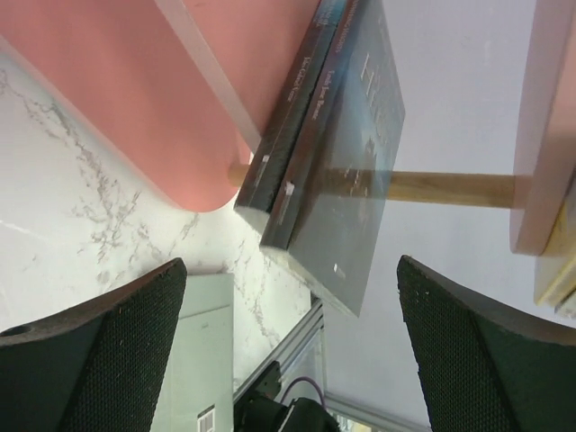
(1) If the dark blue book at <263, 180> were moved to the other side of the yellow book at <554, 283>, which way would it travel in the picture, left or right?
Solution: right
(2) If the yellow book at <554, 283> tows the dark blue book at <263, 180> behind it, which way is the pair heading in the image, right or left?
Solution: right
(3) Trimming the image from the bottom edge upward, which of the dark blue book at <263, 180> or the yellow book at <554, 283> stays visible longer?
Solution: the dark blue book
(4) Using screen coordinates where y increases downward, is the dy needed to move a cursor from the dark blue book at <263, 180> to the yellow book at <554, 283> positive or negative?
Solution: positive
